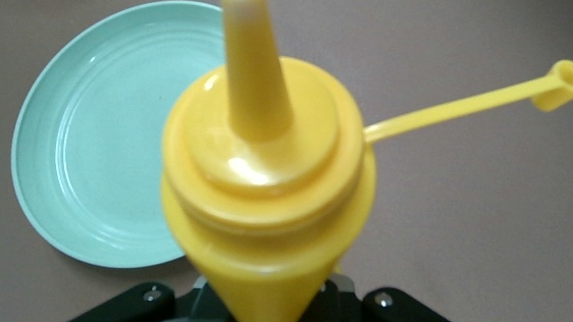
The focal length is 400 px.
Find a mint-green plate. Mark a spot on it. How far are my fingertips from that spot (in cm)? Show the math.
Where the fingertips would meet: pixel (285, 258), depth: about 16.4 cm
Mint-green plate: pixel (95, 110), depth: about 30.2 cm
Ahead = object depth - fingertip depth = 30.2 - 16.4 = 13.8 cm
Right of the fingertips: about -15.6 cm
Down from the fingertips: about -6.3 cm
Distance = sqrt(ahead^2 + right^2 + down^2) = sqrt(13.8^2 + (-15.6)^2 + (-6.3)^2) = 21.8 cm
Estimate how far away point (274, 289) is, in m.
0.09
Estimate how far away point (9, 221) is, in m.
0.28
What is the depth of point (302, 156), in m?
0.08
